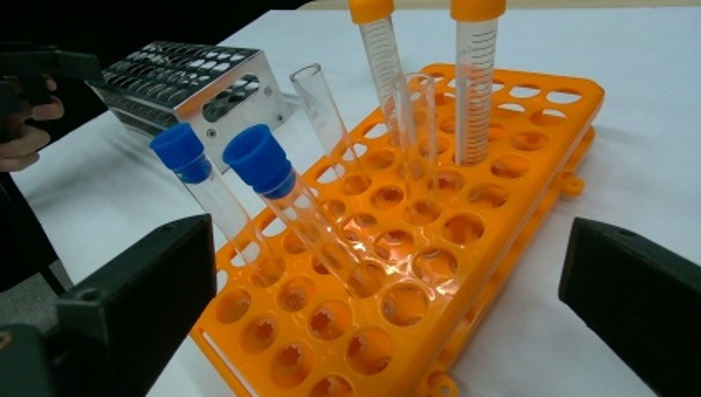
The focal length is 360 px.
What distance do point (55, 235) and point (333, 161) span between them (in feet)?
1.062

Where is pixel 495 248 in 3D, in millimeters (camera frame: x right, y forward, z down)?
(61, 150, 21)

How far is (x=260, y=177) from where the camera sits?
4.10 inches

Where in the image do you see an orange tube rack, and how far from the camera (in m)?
(447, 248), 0.155 m

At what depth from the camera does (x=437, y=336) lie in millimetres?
133

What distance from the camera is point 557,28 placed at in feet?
1.154

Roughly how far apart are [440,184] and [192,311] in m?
0.142

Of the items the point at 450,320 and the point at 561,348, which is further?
the point at 561,348

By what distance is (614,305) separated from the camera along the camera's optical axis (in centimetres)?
7.3

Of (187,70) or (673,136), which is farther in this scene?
(187,70)

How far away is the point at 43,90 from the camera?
0.348 metres

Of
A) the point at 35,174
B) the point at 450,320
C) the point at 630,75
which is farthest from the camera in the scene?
the point at 35,174

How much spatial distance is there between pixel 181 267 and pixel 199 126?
265 millimetres

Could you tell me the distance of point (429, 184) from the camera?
15.9cm

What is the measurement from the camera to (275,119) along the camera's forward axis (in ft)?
1.203

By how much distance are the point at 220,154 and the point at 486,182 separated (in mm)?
246

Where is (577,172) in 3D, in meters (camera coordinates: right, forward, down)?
(0.143, 0.225, -0.016)

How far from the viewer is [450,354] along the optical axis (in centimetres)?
15.0

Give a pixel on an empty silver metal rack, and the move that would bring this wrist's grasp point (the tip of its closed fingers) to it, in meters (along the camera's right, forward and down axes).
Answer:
[190, 81], offset (-0.154, 0.213, -0.112)
